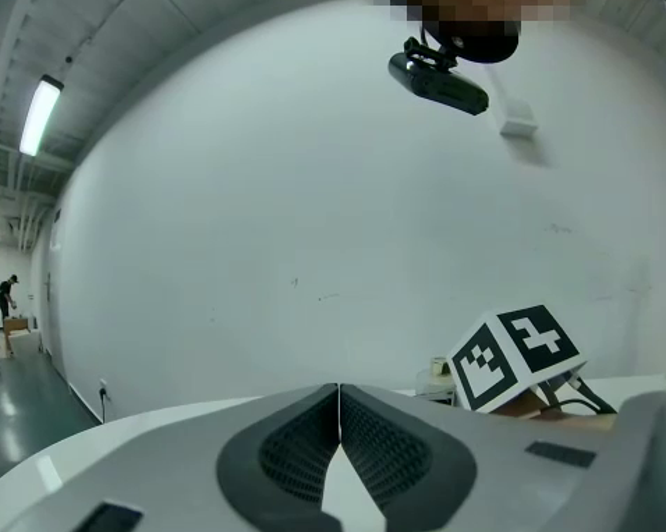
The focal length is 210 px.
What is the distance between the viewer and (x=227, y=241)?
0.51 m

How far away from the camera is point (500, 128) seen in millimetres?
356

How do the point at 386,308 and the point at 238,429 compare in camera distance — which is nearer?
the point at 238,429

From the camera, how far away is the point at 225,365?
1.547 ft

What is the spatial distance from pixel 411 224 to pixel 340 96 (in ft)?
1.30

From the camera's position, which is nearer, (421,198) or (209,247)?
(421,198)

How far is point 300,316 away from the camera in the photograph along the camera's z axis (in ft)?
1.41

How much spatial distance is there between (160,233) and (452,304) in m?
0.85

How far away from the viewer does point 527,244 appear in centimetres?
33.1

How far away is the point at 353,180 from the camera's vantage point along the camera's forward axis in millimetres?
437

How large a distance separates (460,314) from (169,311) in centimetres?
77.1

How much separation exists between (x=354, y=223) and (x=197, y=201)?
479 mm

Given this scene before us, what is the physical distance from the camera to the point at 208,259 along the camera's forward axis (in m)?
0.52

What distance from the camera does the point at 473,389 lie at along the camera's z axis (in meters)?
0.13

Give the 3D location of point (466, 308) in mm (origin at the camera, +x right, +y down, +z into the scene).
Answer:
(249, 77, 349)

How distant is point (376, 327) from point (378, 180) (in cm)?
30.1

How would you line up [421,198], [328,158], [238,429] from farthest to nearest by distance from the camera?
[328,158], [421,198], [238,429]

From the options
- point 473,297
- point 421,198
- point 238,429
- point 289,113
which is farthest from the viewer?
point 289,113

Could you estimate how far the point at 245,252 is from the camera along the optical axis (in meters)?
0.49

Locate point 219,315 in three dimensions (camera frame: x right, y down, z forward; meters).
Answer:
(-0.288, 0.122, 0.490)

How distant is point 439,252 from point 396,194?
14.5 centimetres

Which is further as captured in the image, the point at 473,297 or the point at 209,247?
the point at 209,247

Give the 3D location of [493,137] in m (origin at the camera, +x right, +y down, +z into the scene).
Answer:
(0.357, -0.298, 0.368)
